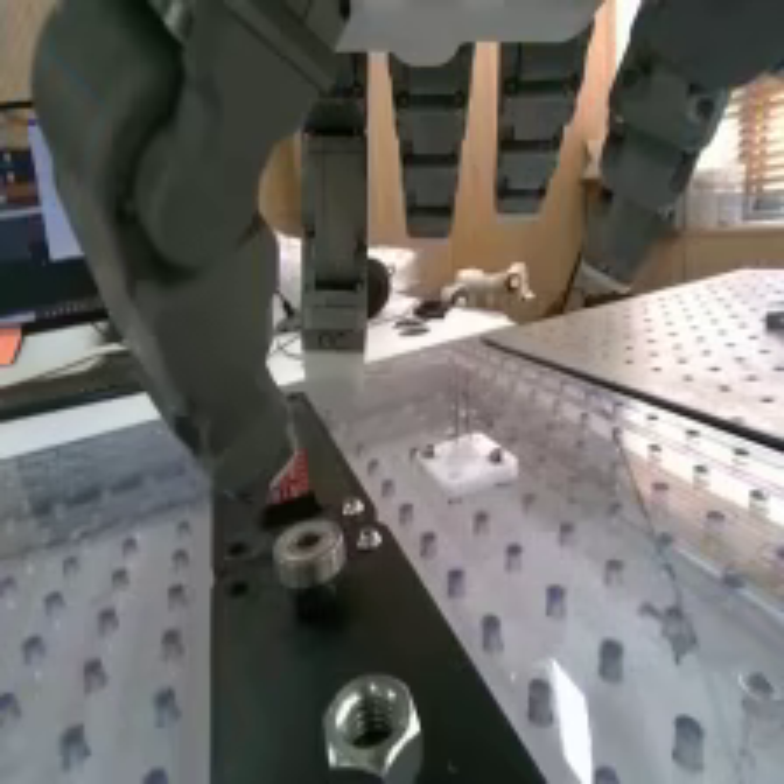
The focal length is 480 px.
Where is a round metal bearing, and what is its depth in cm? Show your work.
Position in the image: (313, 554)
Edges: (274, 565), (344, 542)
Size in the image = √((344 − 274)² + (565 − 542)²) = 74 px
Actual size ≈ 2.2 cm
Depth = focal length × actual size ÷ size in the image = 480 × 2.2 ÷ 74 = 14.3 cm
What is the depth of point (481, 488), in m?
0.220
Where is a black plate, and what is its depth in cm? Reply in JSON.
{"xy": [446, 649], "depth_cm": 13.3}
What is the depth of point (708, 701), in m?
0.118
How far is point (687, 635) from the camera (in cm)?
13.6
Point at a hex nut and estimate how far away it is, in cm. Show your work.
Position in the image: (372, 726)
Edges: (323, 729), (421, 729)
Size in the image = 421 − 323 = 98 px
Actual size ≈ 1.9 cm
Depth = focal length × actual size ÷ size in the image = 480 × 1.9 ÷ 98 = 9.3 cm
